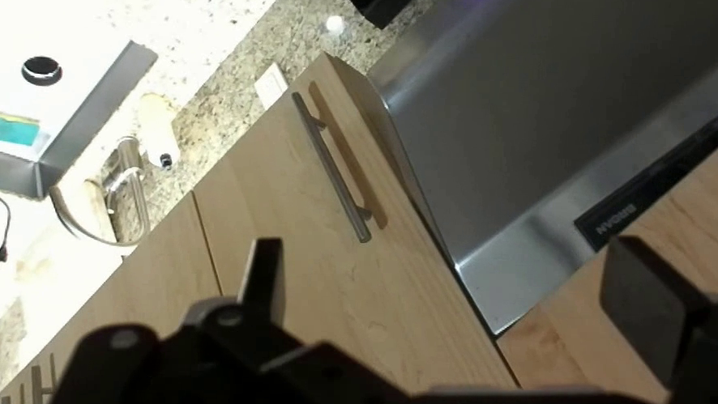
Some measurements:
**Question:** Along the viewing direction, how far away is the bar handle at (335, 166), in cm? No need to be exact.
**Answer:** I'd say 57 cm.

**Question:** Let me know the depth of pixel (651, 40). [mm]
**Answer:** About 384 mm.

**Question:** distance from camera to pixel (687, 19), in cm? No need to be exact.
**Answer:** It's about 38 cm away.

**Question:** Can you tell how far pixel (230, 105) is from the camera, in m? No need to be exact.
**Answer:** Roughly 1.25 m from the viewpoint.

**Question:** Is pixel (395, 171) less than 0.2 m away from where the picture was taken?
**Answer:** No

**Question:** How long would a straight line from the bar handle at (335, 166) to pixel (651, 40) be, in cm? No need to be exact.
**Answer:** Approximately 29 cm.

